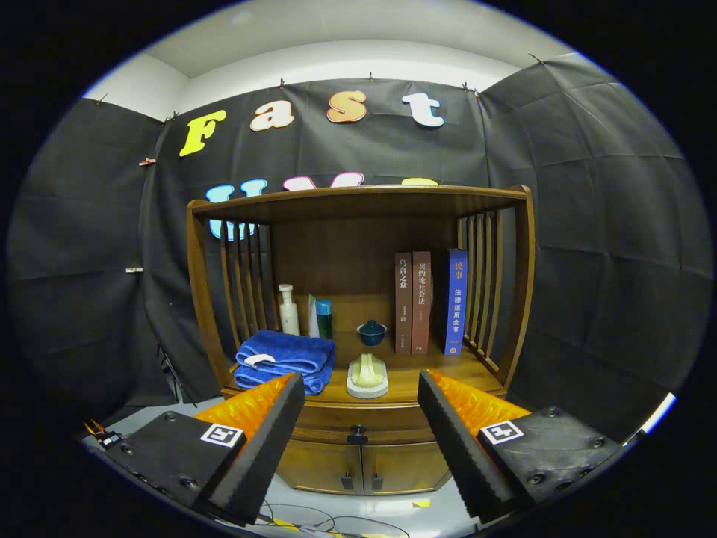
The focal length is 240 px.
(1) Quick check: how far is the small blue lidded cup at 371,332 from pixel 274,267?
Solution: 13.5 inches.
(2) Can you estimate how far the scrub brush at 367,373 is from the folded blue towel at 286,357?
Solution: 6.1 inches.
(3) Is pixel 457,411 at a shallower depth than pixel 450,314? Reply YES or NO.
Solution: YES.
